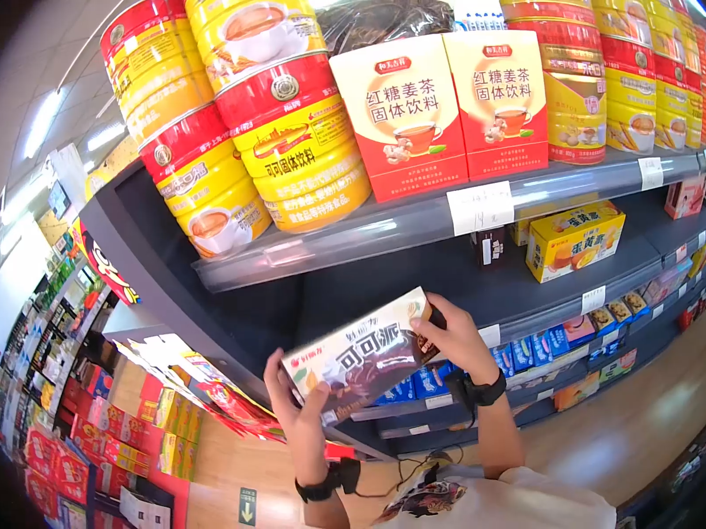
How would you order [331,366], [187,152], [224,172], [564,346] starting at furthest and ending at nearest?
[564,346]
[331,366]
[224,172]
[187,152]

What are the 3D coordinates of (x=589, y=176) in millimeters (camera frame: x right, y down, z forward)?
(284, -104, 221)

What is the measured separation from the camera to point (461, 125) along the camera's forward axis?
219mm

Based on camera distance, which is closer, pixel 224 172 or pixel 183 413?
pixel 224 172

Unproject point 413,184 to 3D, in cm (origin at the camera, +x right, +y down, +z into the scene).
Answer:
(6.1, -8.1, 26.0)

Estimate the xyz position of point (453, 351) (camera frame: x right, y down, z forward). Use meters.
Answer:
(0.135, 0.119, 0.337)

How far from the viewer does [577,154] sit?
0.213m

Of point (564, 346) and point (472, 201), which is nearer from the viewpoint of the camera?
point (472, 201)

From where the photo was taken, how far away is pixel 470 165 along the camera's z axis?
24.6 cm

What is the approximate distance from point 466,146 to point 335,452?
1250mm

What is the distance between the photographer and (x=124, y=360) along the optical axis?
6.646ft

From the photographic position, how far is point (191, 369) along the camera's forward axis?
1.373 feet

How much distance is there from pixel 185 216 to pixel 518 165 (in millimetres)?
377

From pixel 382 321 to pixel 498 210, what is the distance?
209 millimetres

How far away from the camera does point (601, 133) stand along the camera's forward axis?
7.38 inches

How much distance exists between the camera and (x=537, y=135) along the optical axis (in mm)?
211

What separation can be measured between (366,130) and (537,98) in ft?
0.586

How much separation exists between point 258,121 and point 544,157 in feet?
0.967

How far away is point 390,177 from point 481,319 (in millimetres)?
565

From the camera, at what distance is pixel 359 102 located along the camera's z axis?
0.678ft

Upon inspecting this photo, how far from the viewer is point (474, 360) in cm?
32.3

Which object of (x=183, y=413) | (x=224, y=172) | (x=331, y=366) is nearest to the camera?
(x=224, y=172)

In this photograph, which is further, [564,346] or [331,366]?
[564,346]
